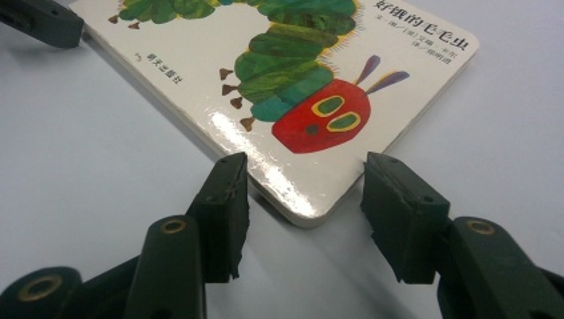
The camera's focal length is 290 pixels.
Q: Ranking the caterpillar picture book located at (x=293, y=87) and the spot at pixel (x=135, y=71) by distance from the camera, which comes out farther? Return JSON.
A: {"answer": "spot at pixel (x=135, y=71)"}
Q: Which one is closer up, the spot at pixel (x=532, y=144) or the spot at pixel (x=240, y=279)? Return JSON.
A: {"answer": "spot at pixel (x=240, y=279)"}
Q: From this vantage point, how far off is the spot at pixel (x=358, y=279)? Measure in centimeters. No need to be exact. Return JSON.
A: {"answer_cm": 10}
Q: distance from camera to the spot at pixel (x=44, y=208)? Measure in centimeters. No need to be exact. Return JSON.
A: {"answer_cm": 11}
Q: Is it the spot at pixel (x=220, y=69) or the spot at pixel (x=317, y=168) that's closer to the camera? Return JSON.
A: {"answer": "spot at pixel (x=317, y=168)"}
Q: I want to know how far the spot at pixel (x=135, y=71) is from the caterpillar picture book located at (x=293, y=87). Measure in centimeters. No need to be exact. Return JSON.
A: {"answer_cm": 8}
